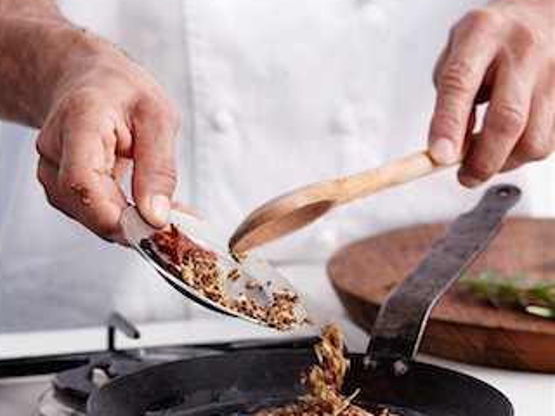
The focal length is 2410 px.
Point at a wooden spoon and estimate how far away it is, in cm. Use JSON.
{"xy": [325, 200], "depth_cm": 123.2}
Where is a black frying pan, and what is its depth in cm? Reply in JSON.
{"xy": [269, 377], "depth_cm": 122.2}
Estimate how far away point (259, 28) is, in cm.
152.7
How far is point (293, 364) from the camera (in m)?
1.225
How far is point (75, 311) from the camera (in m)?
1.556
